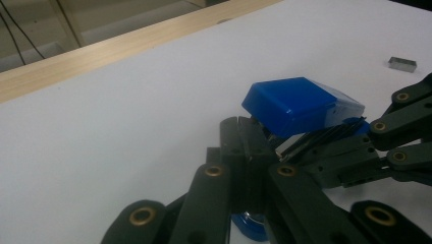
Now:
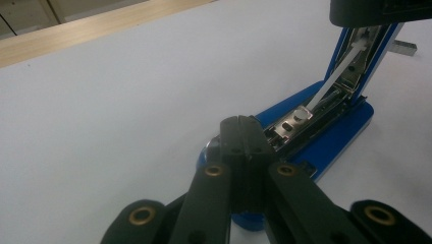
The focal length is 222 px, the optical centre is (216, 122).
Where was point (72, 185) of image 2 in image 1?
[100, 197]
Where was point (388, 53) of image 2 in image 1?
[388, 70]
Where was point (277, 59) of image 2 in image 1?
[282, 78]
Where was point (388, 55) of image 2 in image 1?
[389, 72]
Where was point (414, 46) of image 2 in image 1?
[413, 63]
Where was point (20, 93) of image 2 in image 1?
[52, 113]
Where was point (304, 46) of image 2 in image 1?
[307, 65]
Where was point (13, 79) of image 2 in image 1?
[46, 101]
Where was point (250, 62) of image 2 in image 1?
[256, 82]
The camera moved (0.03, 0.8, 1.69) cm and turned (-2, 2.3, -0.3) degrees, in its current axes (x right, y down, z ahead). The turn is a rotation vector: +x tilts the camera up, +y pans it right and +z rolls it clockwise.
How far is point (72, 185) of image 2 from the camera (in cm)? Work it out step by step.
In image 1: (100, 197)
Lens distortion: small
Corrected for the turn = (100, 197) rotated by (2, -2.3, 0.3) degrees = (89, 189)
Disparity in x = 89 − 72 = 17 px
Pixels from centre = 89 − 216 = -127 px
Depth = (focal length × move right − pixels from centre × move ahead) ÷ disparity = (222 × 0.03 − (-127) × 1.69) ÷ 17 = (6.66 − (-214.63)) ÷ 17 = 221.29 ÷ 17 = 13.0 cm
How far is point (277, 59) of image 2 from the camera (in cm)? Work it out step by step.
In image 1: (282, 78)
Lens distortion: small
Corrected for the turn = (282, 78) rotated by (2, -2.3, 0.3) degrees = (273, 71)
Disparity in y = 71 − 59 = 12 px
Pixels from centre = 71 − 122 = -51 px
Depth = (focal length × move down − pixels from centre × move ahead) ÷ disparity = (222 × 0.8 − (-51) × 1.69) ÷ 12 = (177.6 − (-86.19)) ÷ 12 = 263.79 ÷ 12 = 22.0 cm
